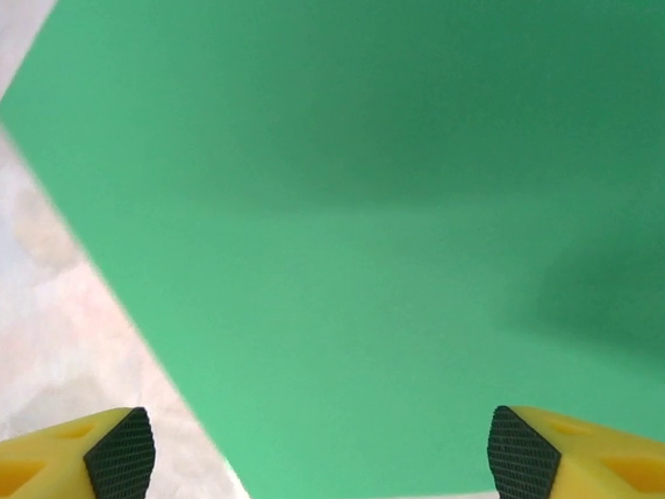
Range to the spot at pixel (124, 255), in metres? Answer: It's 0.167 m away.
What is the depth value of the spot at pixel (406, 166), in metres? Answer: Maybe 0.110 m.
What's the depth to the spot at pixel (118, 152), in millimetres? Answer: It's about 149 mm away.
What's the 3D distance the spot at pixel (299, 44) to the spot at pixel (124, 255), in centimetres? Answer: 10.4 cm or so.
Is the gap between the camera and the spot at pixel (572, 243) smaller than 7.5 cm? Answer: no
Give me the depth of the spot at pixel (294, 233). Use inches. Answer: Approximately 5.1 in.
